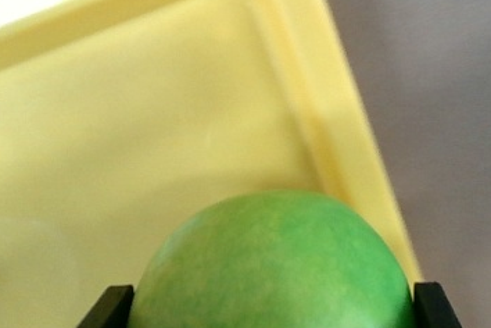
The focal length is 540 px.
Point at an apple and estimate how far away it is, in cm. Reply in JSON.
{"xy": [271, 324], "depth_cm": 11.9}
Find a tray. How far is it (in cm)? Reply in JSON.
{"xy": [160, 74], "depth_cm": 19.2}
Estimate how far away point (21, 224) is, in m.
0.211
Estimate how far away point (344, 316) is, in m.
0.123
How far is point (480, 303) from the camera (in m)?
0.231
